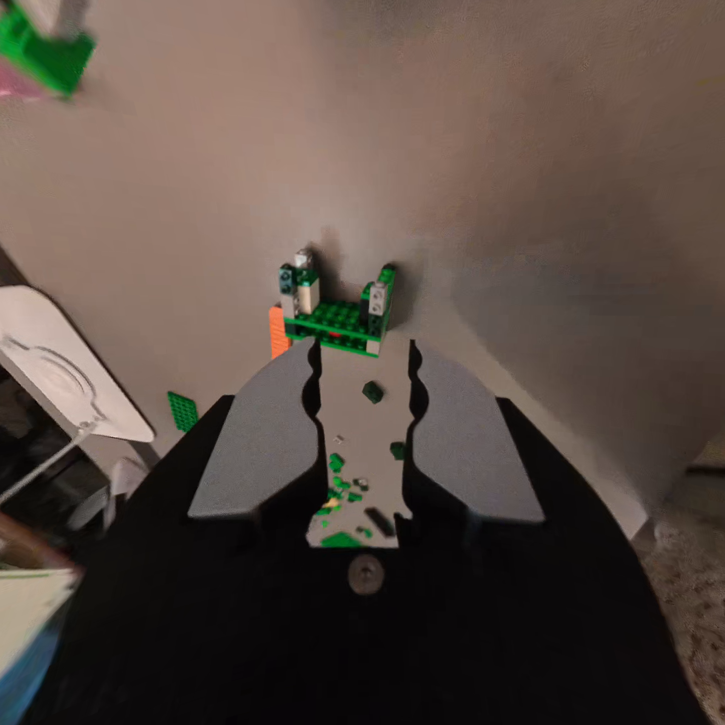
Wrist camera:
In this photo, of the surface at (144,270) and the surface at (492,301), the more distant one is the surface at (144,270).
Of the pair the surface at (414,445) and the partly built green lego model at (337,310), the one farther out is the partly built green lego model at (337,310).
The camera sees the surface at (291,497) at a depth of seven centimetres.
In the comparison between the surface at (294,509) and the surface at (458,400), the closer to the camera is the surface at (294,509).
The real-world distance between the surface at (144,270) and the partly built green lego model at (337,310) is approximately seventeen centimetres.
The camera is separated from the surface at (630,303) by sixteen centimetres.
